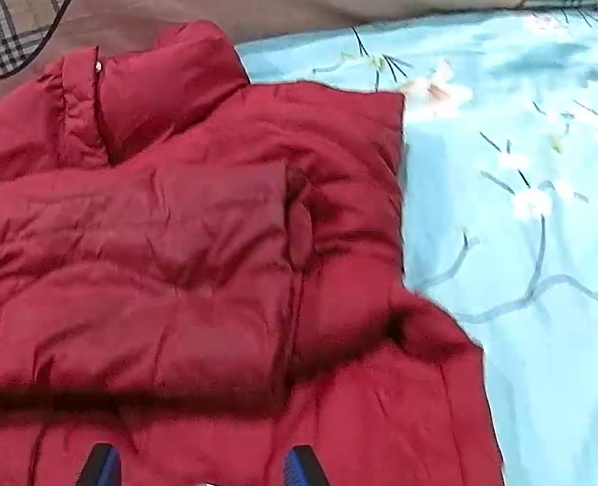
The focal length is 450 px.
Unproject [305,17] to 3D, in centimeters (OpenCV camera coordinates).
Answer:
(1.7, -21.8, 39.2)

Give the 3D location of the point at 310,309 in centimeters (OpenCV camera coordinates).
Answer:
(0.5, 2.8, 18.7)

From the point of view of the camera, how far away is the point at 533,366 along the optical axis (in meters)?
0.182

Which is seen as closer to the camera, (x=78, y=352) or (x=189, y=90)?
(x=78, y=352)

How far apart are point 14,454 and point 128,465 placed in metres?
0.076

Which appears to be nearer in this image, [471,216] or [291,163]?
[291,163]

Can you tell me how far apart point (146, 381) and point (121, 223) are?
0.269 ft

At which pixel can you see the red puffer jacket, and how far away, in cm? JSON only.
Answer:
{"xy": [131, 293], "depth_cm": 19.1}

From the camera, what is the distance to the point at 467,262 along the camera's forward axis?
23.3 centimetres

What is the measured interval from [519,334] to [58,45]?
0.447 metres

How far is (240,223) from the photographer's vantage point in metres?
0.195

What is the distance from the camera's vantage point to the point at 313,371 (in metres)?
0.182

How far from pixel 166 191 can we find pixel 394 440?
154 mm

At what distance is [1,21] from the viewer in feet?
1.093

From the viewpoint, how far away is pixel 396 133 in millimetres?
258

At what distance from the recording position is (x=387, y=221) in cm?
21.7

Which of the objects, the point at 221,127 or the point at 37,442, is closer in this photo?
the point at 37,442

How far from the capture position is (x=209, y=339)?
17.5 cm
